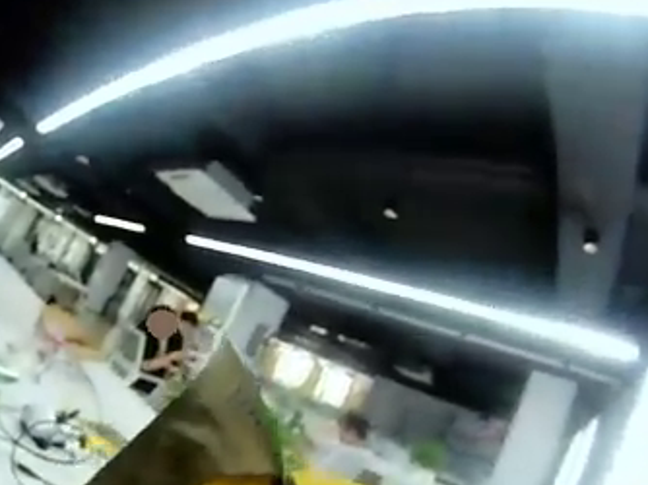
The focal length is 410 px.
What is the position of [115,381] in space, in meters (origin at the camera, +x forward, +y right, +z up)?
(1.615, -0.937, -0.617)

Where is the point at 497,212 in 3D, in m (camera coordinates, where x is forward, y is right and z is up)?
(2.977, 1.336, 0.254)

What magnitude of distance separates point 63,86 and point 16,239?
272.6 centimetres

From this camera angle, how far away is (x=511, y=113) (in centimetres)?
218.5

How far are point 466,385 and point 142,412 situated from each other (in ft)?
16.211

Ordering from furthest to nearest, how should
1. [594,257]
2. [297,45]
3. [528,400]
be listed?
[528,400]
[594,257]
[297,45]

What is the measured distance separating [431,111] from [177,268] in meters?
5.231

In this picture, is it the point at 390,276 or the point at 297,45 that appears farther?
the point at 390,276

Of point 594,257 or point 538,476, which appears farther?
point 538,476

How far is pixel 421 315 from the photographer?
17.604 feet

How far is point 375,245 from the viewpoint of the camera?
4.189 m

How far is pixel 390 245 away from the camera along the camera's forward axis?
4.074 metres

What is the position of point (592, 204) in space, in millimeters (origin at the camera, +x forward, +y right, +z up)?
(2321, 1793, 299)

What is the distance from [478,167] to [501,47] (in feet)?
3.257

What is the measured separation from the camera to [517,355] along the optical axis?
509.8cm

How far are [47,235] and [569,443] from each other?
8183mm

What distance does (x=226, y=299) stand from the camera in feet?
19.621

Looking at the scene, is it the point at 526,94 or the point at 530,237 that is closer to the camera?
the point at 526,94

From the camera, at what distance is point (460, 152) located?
2.641 metres

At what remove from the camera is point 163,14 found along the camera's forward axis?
7.946 ft

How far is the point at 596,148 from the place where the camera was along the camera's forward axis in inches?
77.55

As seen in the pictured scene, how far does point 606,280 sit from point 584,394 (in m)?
3.026

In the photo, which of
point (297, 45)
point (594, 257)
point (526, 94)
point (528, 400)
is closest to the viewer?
point (526, 94)
